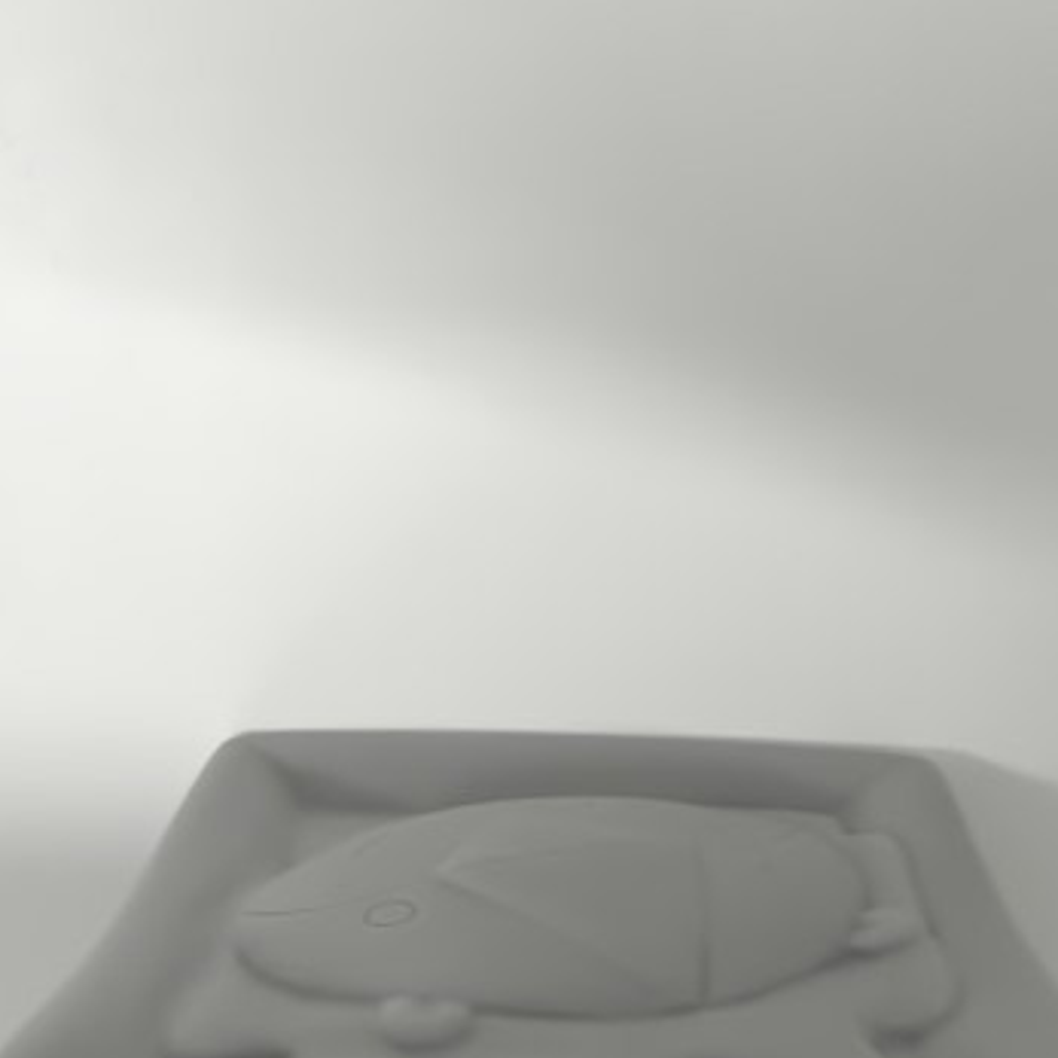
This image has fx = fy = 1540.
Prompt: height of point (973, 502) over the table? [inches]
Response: 0 inches

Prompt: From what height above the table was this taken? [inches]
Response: 4 inches

